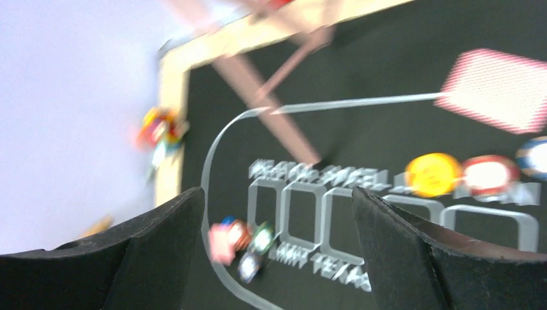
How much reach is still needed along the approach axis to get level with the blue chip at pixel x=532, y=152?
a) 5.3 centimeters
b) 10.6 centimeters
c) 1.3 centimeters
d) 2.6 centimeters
b
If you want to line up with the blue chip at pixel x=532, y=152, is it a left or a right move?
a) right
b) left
a
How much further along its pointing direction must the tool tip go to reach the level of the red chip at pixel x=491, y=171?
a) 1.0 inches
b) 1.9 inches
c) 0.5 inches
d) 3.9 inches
d
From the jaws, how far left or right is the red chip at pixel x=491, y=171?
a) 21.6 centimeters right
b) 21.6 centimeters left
a
